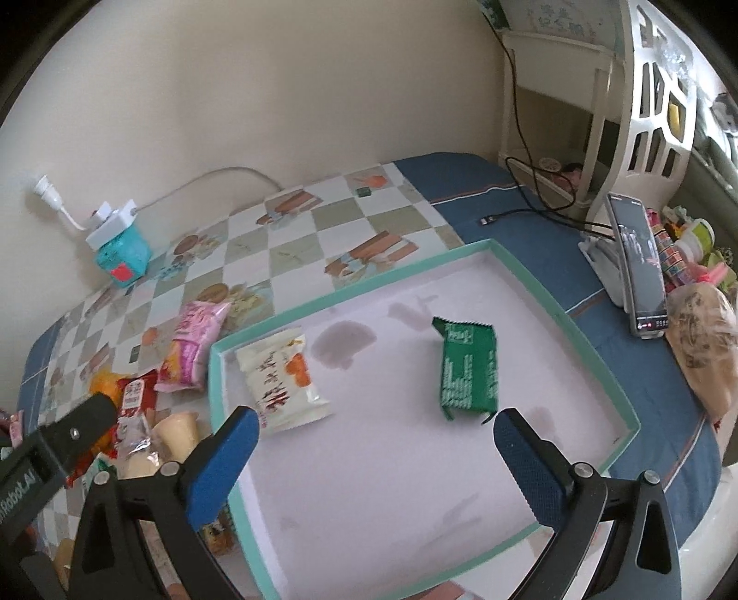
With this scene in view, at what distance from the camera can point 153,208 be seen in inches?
14.02

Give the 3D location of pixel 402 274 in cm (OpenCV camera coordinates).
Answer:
(2.7, -4.7, 26.2)

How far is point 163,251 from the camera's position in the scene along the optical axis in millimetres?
403

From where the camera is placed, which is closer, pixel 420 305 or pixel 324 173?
pixel 420 305

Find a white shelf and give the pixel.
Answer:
[561, 79]

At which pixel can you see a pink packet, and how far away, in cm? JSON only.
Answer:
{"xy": [192, 351], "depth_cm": 22.5}

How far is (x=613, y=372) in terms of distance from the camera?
0.650 ft

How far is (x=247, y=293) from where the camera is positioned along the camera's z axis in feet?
0.993

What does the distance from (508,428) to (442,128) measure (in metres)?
0.542

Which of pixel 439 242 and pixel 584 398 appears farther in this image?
pixel 439 242

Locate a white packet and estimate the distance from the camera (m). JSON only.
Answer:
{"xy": [282, 374], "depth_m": 0.214}

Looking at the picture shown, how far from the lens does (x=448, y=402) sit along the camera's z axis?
0.589 ft

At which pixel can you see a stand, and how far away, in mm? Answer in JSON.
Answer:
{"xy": [604, 271], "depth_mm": 264}

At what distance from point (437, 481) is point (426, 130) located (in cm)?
54.0

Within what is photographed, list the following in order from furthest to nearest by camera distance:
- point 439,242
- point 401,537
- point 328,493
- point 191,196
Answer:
point 191,196
point 439,242
point 328,493
point 401,537

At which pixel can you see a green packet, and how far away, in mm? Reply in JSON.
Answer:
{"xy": [468, 369], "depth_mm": 192}

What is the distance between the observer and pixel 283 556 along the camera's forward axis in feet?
0.484

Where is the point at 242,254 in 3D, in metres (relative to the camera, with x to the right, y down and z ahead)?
(-0.179, -0.097, 0.350)

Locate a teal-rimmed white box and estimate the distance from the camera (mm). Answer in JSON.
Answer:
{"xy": [544, 296], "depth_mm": 223}

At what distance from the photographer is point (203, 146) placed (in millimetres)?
324

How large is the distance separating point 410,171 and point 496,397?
396 mm

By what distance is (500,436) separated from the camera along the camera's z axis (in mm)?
94

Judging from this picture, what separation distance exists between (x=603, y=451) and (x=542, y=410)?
7.2cm
